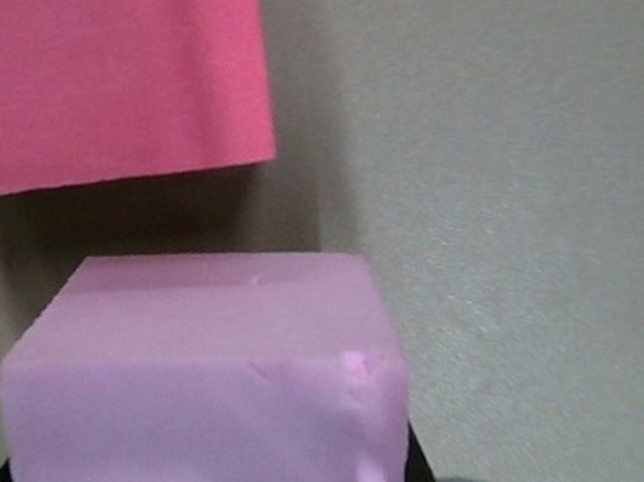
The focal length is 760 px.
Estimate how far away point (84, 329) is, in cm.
12.9
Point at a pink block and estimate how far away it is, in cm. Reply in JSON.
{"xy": [207, 407], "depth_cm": 11.4}
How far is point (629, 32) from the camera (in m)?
0.194
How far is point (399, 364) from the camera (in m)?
0.116
